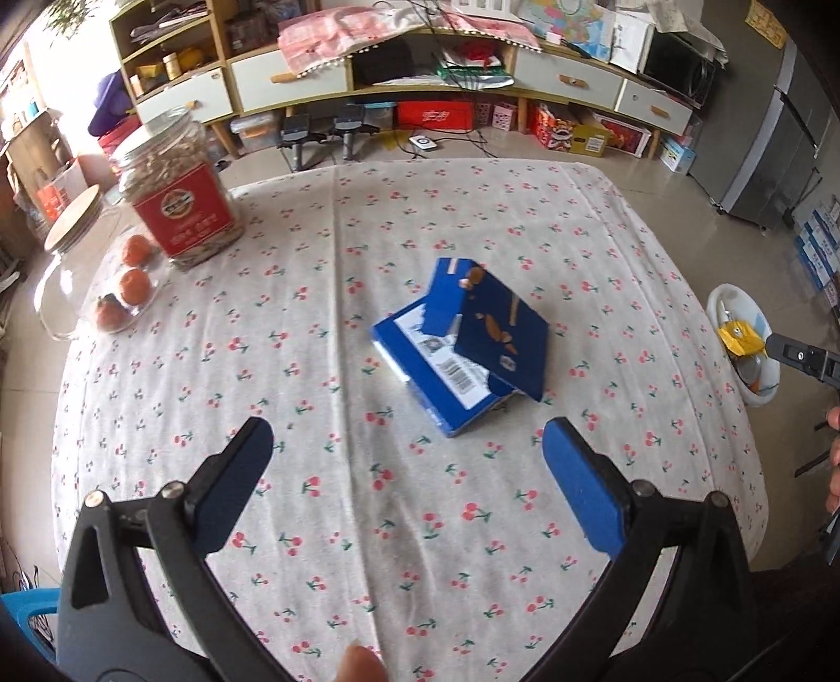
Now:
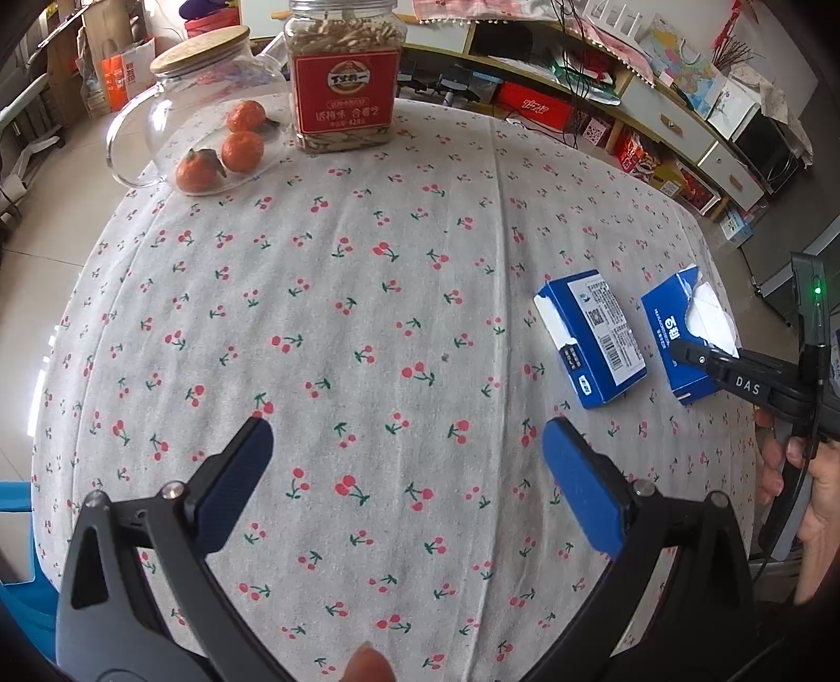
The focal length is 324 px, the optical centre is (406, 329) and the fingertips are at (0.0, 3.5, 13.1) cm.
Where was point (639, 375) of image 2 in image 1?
[504, 388]
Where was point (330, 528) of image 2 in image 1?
[237, 573]
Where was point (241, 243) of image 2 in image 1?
[146, 367]
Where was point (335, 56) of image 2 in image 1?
[158, 192]
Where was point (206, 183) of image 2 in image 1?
[117, 322]
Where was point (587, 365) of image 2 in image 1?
[426, 398]
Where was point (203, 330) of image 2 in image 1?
[135, 441]
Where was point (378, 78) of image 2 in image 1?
[201, 193]
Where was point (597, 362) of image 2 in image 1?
[438, 392]
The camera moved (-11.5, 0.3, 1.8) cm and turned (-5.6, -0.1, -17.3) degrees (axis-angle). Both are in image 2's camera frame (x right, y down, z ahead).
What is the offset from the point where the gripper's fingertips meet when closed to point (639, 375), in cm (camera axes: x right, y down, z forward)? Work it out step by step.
Same point in image 1: (504, 388)
Lens distortion: too large to triangulate
Estimated depth ≈ 18.5 cm
Right of the camera ≈ 16.6 cm
Down from the camera ≈ 3.3 cm
Offset = (right, down, depth) − fingertips = (16.6, 3.3, 18.5) − (0.0, 3.5, 13.1) = (16.6, -0.2, 5.4) cm
Would closing now pinch that exact spot? no
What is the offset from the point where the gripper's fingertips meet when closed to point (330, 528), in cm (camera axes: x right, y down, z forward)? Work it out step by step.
Same point in image 1: (237, 573)
Lens distortion: too large to triangulate
Estimated depth ≈ 14.4 cm
Right of the camera ≈ -4.0 cm
Down from the camera ≈ 10.5 cm
Offset = (right, down, depth) − fingertips = (-4.0, 10.5, 14.4) − (0.0, 3.5, 13.1) = (-4.0, 7.0, 1.3) cm
Would closing now pinch that exact spot? no
